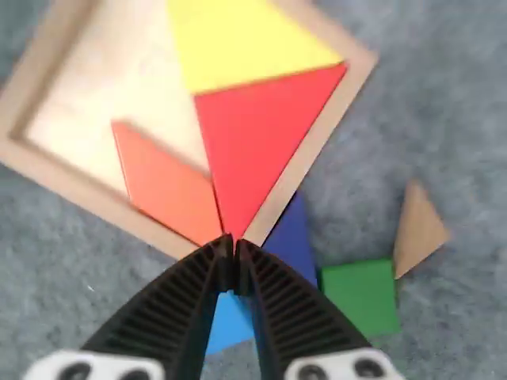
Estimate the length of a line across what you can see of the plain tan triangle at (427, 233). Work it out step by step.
True size ≈ 2.5 cm
Opposite edges: (398, 227), (449, 238)
Size in the image = √((449 − 398)² + (238 − 227)²) = 52 px
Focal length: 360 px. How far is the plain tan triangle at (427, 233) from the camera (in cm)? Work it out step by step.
Distance from the camera = focal length × true size ÷ size in the image = 360 × 2.5 ÷ 52 = 17.3 cm
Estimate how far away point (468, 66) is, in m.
0.171
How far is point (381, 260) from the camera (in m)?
0.172
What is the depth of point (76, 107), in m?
0.151
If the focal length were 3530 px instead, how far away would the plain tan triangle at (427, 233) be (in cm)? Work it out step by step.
Distance from the camera = focal length × true size ÷ size in the image = 3530 × 2.5 ÷ 52 = 169.7 cm
